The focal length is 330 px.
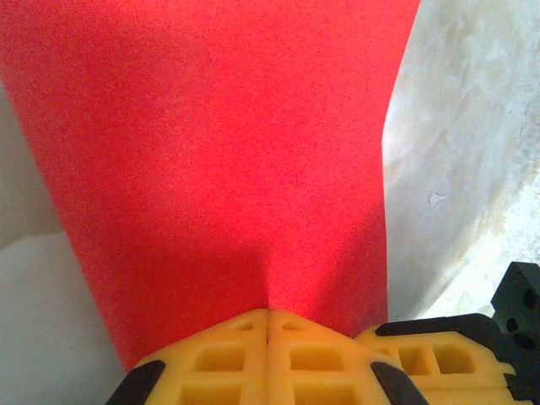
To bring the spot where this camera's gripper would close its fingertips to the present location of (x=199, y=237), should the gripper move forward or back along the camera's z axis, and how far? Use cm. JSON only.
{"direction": "back", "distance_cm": 1.7}

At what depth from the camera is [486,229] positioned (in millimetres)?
212

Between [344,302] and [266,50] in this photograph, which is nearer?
[266,50]

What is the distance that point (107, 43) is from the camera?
5.5 centimetres

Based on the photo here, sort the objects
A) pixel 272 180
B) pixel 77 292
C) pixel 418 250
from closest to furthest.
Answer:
pixel 77 292 < pixel 272 180 < pixel 418 250

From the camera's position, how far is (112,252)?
6.4cm

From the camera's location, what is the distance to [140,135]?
6.3 cm

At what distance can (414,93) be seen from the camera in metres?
0.117

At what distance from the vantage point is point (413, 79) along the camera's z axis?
11.5 cm

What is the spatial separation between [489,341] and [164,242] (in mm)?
105

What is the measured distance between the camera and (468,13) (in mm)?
128

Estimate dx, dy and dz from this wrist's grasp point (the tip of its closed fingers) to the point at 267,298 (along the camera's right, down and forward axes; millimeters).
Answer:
(0, -8, 2)

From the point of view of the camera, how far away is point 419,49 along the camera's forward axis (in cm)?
11.2

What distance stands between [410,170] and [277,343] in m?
0.090

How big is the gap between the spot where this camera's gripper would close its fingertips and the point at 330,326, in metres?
0.036

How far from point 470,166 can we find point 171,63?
0.531ft

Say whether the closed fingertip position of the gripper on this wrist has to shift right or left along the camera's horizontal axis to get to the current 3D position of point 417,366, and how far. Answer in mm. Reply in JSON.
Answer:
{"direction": "right", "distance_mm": 50}

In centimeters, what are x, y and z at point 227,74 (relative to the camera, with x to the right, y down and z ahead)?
(-0.8, -2.8, 7.1)

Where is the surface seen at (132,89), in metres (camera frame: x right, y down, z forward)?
(-0.024, -0.021, 0.060)

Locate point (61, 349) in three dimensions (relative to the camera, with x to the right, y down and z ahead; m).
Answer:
(-0.038, 0.027, 0.061)

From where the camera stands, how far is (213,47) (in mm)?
68

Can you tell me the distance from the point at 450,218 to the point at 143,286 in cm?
15.5

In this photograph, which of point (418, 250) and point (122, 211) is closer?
point (122, 211)

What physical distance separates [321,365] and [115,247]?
5.1 centimetres

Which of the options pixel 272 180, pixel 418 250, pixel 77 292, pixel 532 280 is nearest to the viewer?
pixel 77 292

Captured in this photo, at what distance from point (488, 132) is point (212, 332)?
17.6cm

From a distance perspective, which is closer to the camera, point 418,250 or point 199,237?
point 199,237
